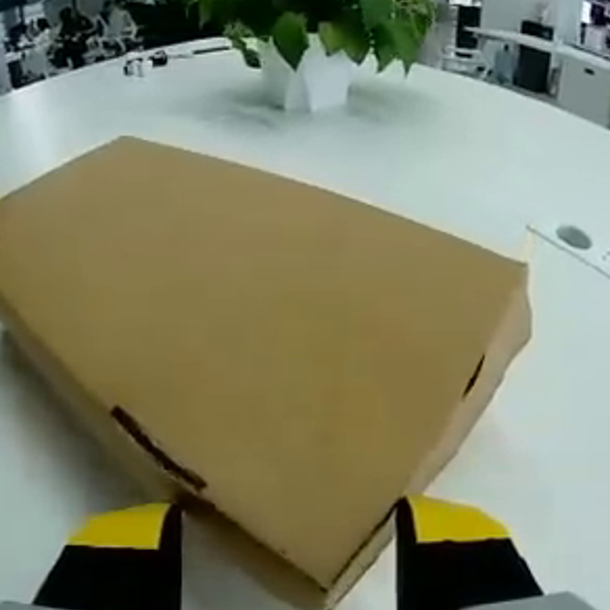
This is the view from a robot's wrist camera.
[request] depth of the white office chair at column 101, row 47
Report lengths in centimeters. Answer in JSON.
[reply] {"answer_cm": 443.6}
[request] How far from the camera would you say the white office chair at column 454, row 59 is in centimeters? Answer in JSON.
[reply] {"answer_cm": 365.4}
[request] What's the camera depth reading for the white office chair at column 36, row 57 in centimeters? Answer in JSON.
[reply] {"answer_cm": 413.8}
